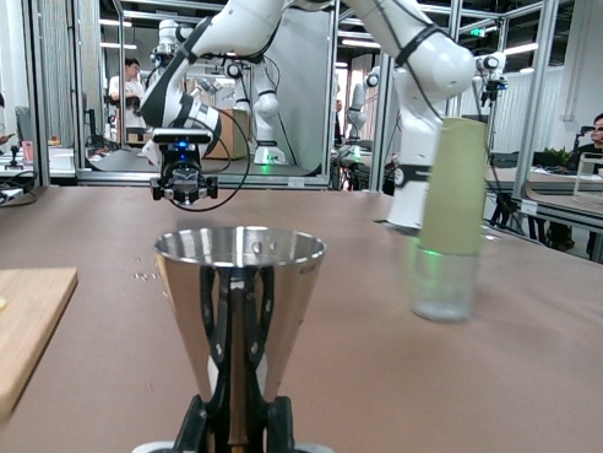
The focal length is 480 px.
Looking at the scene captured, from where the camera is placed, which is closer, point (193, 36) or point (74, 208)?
point (193, 36)

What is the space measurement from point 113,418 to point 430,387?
0.266 metres

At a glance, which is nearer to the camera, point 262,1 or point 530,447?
point 530,447

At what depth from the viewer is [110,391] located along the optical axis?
0.373 m

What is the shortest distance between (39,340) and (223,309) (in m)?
0.396

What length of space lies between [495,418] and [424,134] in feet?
2.509

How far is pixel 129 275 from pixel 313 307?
0.278m

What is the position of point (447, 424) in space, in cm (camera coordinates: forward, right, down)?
(36.6, 11.2, 15.2)

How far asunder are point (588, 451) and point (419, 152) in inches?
30.92

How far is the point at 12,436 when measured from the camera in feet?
1.014

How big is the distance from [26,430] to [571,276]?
806 millimetres

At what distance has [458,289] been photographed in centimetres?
57.0

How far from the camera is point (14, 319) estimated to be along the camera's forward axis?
17.85 inches

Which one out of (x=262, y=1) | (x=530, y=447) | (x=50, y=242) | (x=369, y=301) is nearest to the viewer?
(x=530, y=447)

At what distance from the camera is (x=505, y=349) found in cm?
50.8

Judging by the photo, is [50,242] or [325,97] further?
[325,97]

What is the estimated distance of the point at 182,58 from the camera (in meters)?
1.016

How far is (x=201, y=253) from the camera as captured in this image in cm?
14.0

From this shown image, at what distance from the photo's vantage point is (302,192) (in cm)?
176.1

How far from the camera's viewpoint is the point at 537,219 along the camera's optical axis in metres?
1.862

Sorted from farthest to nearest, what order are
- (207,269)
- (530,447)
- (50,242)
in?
(50,242) → (530,447) → (207,269)

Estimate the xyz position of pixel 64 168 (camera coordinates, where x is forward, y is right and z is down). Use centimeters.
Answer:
(221.3, -113.9, -27.7)

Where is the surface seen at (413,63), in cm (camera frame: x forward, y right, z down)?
(96.2, 21.9, -32.1)
